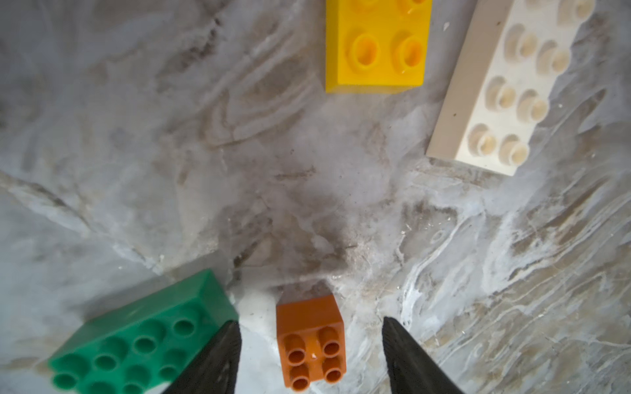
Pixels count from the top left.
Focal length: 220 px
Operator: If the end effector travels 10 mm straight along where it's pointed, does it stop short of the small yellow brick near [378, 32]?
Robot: Yes.
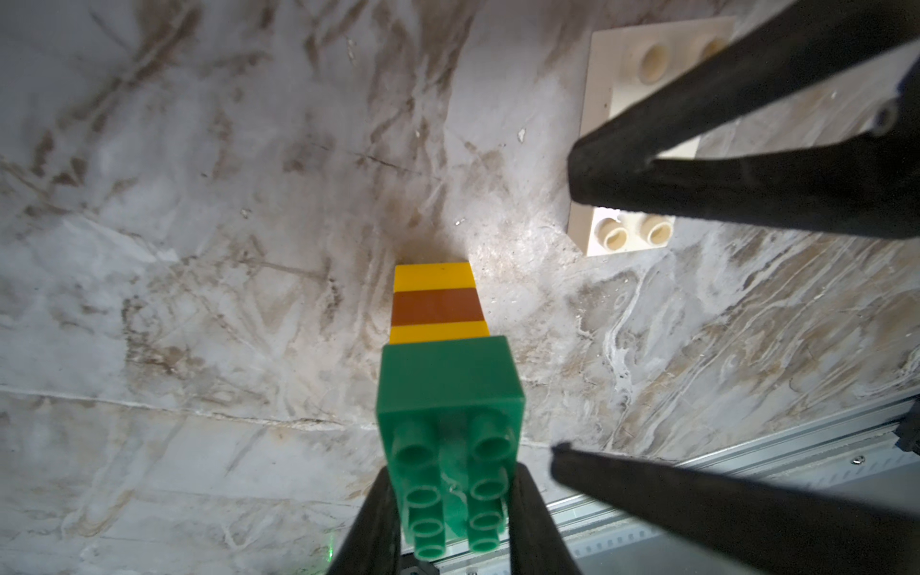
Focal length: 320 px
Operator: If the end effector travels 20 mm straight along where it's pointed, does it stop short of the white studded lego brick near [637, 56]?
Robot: Yes.
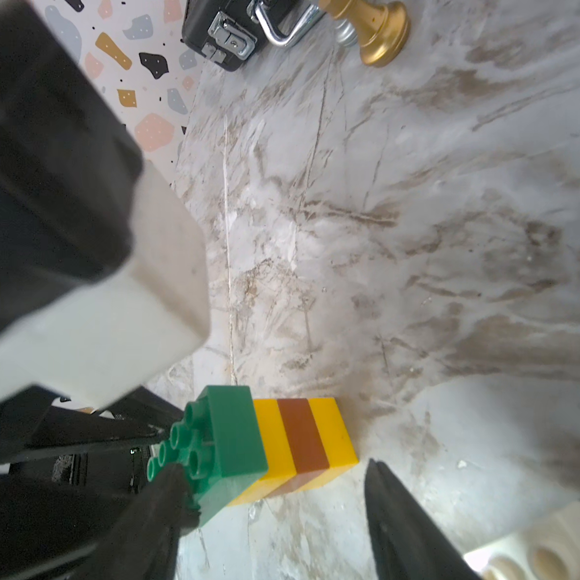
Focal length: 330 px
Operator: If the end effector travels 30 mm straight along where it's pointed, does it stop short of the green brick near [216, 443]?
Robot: No.
